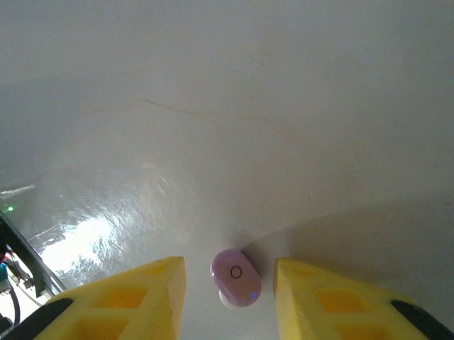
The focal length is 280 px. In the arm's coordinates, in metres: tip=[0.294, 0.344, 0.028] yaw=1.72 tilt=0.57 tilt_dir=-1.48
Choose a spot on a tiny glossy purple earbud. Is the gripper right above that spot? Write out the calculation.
Tiny glossy purple earbud: pixel (235, 276)
Spot straight below the gripper: (239, 258)
Gap right in the image: about 0.001 m
Gap up in the image: about -0.006 m
Image right, in the arm's axes = (cos(yaw), sin(yaw)) = (cos(1.72), sin(1.72)) = (-0.149, 0.989)
Image up, in the arm's axes = (-sin(yaw), cos(yaw)) = (-0.989, -0.149)
Move = gap right * image right + gap up * image up = 0.001 * (-0.149, 0.989) + (-0.006) * (-0.989, -0.149) = (0.006, 0.002) m
Target = tip + move = (0.294, 0.344) + (0.006, 0.002) = (0.300, 0.346) m
Distance to move = sqrt(0.006^2 + 0.002^2) = 0.006 m
Lined up (within 0.02 m)? 0.006 < 0.02, so yes
